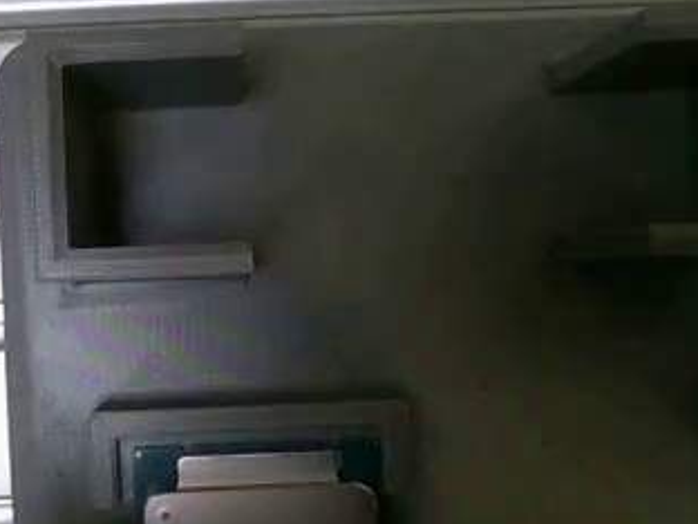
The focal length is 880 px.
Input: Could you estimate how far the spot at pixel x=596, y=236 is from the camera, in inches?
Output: Depth: 6.4in.
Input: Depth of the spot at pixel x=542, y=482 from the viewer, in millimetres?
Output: 176mm.
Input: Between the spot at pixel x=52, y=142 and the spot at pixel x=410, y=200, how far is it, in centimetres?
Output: Best guess: 7.2cm.
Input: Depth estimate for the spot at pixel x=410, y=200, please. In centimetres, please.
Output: That's 17.3cm.
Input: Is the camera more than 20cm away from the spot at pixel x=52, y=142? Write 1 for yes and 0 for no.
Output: 0
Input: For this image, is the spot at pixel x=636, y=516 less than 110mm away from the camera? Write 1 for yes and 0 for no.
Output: 0
